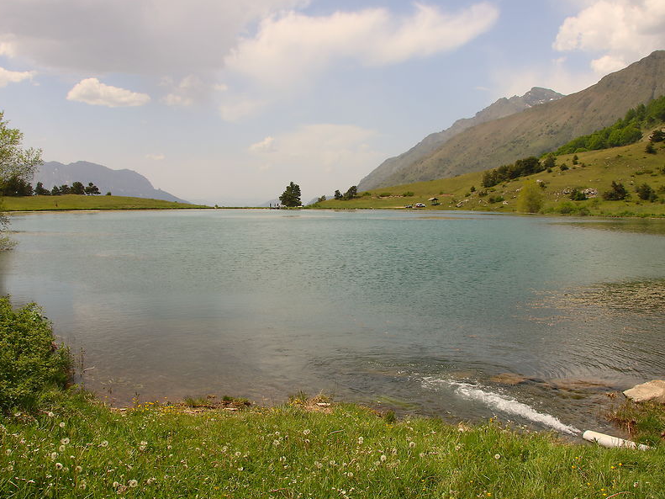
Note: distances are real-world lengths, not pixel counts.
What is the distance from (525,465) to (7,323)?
14.5 metres

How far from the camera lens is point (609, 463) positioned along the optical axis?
25.8ft

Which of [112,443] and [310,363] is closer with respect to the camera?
[112,443]

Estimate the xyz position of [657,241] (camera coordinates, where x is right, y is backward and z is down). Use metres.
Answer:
(47.08, -64.68, -1.05)

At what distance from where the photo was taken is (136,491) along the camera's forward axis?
6.02 meters

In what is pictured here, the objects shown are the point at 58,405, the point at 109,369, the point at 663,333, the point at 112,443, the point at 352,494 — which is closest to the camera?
the point at 352,494

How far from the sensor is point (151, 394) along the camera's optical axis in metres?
14.6

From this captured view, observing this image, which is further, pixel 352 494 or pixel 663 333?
pixel 663 333

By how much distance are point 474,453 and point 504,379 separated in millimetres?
8835

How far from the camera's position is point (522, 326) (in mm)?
23343

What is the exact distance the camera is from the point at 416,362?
706 inches

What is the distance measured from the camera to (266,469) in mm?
7156

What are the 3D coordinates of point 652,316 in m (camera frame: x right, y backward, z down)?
(17.92, -24.98, 3.78)

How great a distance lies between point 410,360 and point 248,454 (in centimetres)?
1147

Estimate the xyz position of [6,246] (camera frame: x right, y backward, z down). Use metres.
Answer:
(-40.25, -55.09, -0.27)

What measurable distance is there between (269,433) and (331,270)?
105 ft

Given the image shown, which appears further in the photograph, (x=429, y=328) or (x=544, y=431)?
(x=429, y=328)

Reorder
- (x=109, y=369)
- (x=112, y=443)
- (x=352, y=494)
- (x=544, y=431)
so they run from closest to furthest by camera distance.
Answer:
(x=352, y=494), (x=112, y=443), (x=544, y=431), (x=109, y=369)

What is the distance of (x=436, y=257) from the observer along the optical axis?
160ft

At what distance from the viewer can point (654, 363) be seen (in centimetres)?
1781

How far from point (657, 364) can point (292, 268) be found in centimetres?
3021

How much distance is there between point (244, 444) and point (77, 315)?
2039cm

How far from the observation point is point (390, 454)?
308 inches
